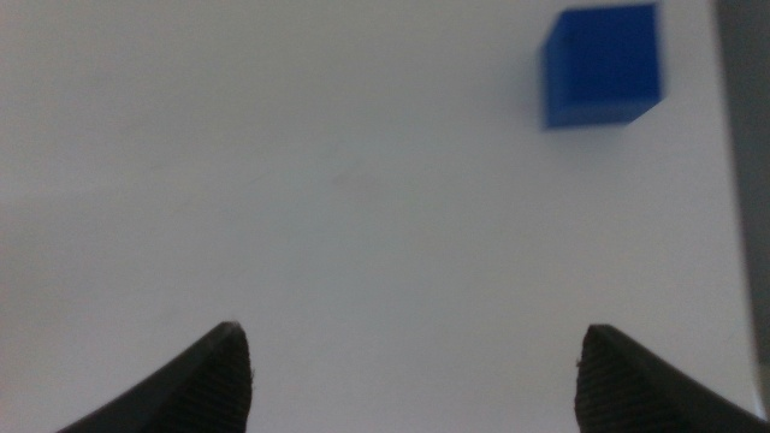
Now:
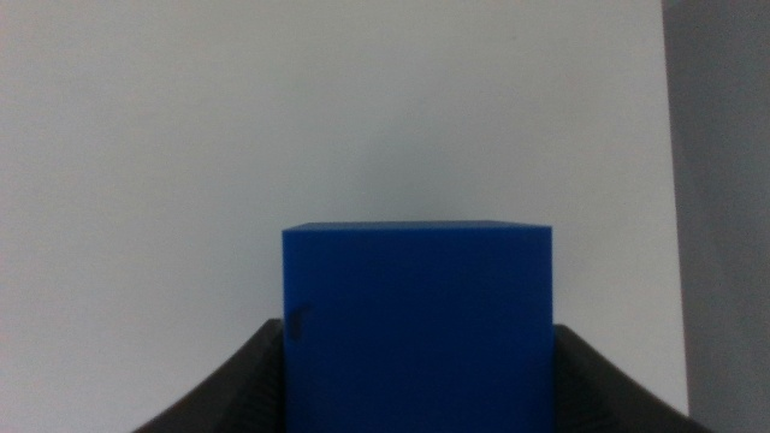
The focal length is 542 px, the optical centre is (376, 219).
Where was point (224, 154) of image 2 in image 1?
[451, 45]
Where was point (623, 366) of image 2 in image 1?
[675, 145]
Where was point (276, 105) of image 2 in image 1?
[478, 18]
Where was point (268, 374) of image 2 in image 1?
on the gripper
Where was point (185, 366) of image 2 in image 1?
[432, 156]
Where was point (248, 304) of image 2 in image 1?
[464, 122]
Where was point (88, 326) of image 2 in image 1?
[381, 137]
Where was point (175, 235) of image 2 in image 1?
[425, 88]
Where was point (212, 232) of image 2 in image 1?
[445, 85]
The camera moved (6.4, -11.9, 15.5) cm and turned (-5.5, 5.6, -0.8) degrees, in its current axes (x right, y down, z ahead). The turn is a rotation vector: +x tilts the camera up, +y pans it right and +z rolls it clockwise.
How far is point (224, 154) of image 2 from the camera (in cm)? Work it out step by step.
Match in image 1: (451, 45)
Lens distortion: small
With the camera's turn undone = (451, 45) rotated by (5.5, -5.6, 0.8) degrees = (402, -12)
Parallax in x = 402 - 224 = 178 px
Pixels from centre = 402 - 376 = 26 px
Depth = (focal length × move right - pixels from centre × move ahead) / parallax = (542 × 6.4 - 26 × 15.5) / 178 = (3468.8 - 403) / 178 = 3065.8 / 178 = 17.2 cm
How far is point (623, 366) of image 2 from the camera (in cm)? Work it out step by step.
Match in image 1: (675, 145)
Lens distortion: small
With the camera's turn undone = (675, 145) rotated by (5.5, -5.6, 0.8) degrees = (615, 100)
Parallax in y = 100 - 366 = -266 px
Pixels from centre = 100 - 219 = -119 px
Depth = (focal length × move down - pixels from centre × move ahead) / parallax = (542 × (-11.9) - (-119) × 15.5) / (-266) = (-6449.8 - (-1844.5)) / (-266) = -4605.3 / (-266) = 17.3 cm
